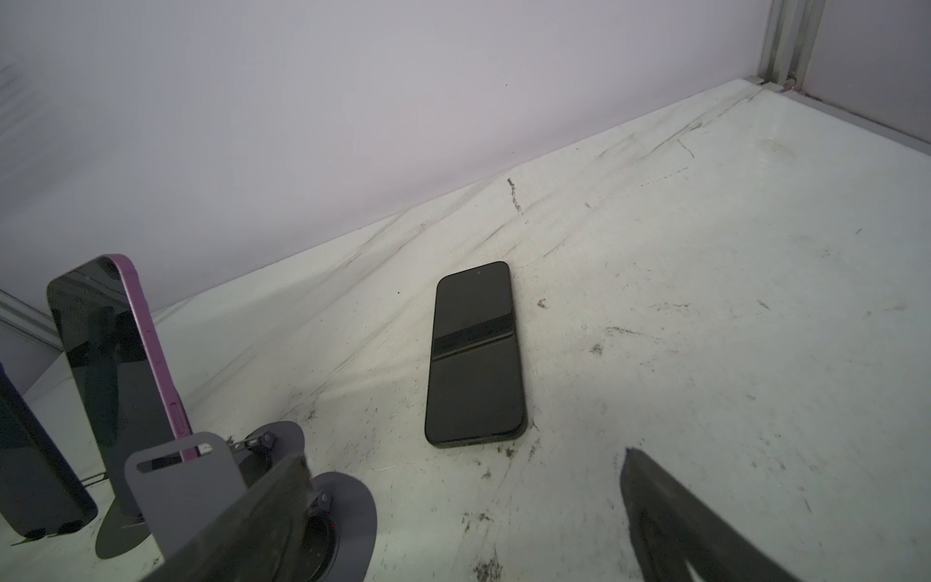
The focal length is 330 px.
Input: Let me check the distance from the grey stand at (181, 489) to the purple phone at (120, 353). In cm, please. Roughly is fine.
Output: 9 centimetres.
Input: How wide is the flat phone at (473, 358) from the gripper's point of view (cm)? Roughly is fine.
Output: 7 centimetres.
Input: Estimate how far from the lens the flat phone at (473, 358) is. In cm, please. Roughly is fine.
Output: 25 centimetres.
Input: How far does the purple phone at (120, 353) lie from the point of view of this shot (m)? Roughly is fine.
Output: 0.19 metres.
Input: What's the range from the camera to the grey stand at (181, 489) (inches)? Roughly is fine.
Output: 6 inches.
